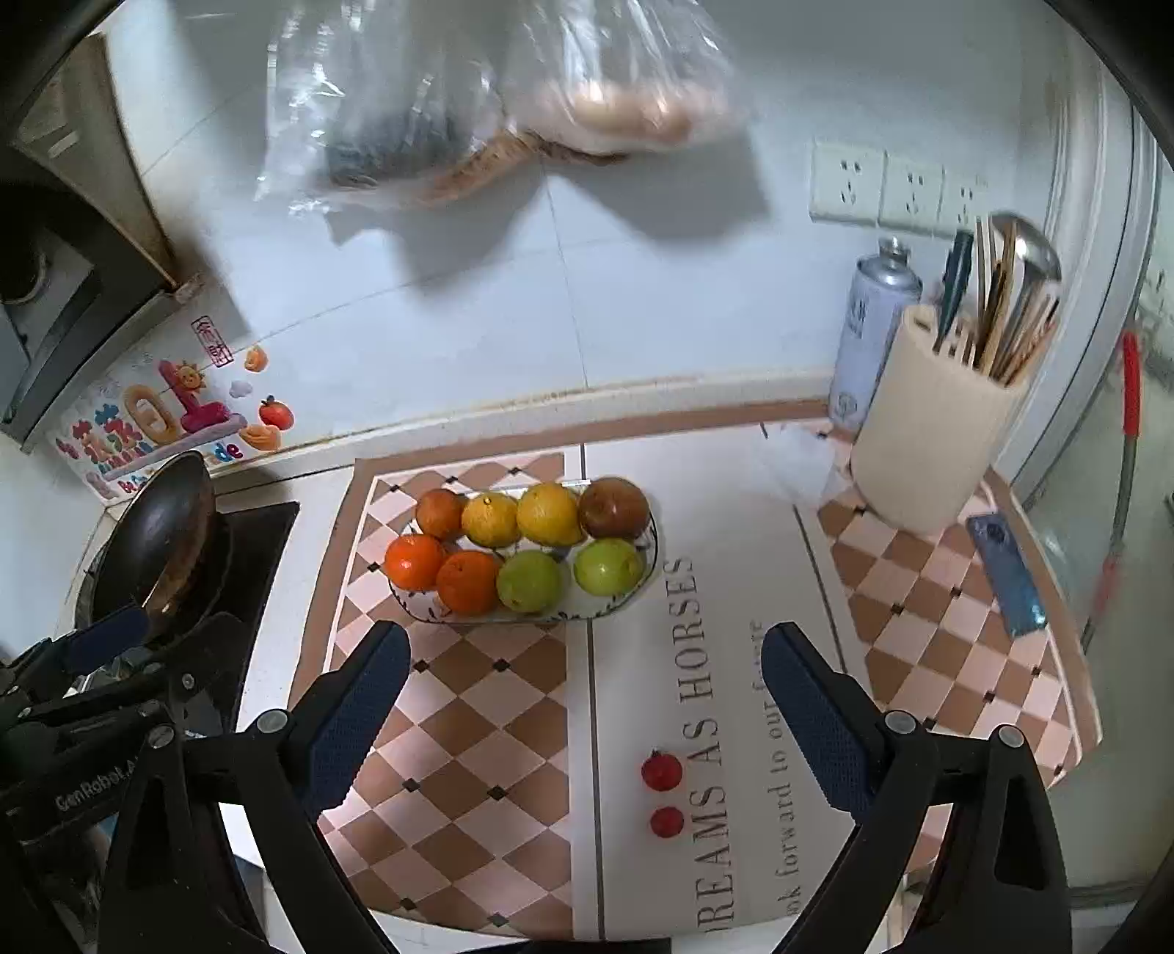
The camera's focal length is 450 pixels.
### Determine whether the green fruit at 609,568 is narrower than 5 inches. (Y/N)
Y

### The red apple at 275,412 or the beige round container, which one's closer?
The beige round container

